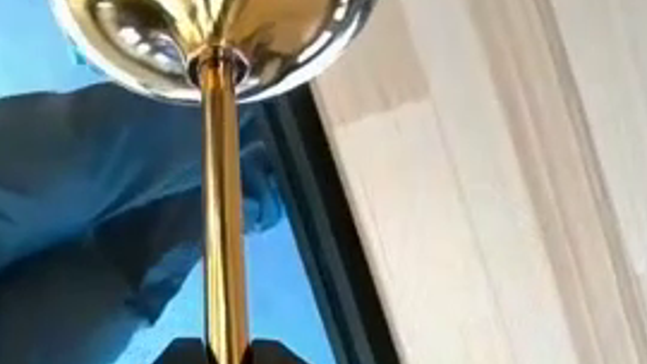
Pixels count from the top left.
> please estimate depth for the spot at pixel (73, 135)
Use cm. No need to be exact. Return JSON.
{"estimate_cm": 87}
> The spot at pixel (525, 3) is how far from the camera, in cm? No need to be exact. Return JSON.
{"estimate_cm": 26}
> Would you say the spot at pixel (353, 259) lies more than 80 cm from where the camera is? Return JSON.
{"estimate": false}
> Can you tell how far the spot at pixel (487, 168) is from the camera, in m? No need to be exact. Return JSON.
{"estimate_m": 0.28}
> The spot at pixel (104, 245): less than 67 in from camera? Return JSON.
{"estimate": true}
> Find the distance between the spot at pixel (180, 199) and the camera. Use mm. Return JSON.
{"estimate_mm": 1036}
